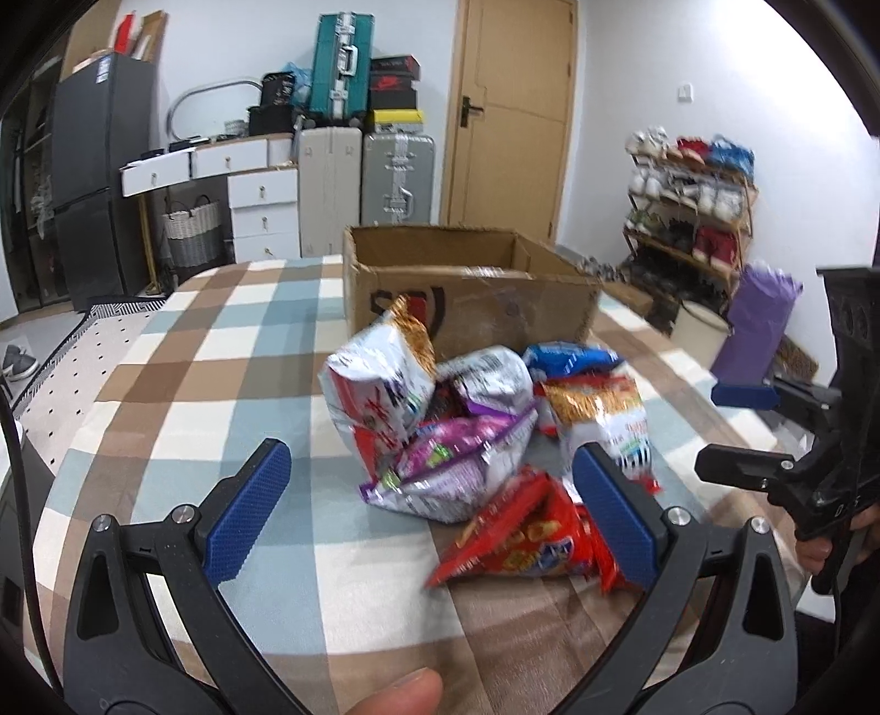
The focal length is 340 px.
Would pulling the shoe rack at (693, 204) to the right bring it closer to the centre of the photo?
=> No.
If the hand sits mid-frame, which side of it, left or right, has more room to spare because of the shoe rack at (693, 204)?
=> Left.
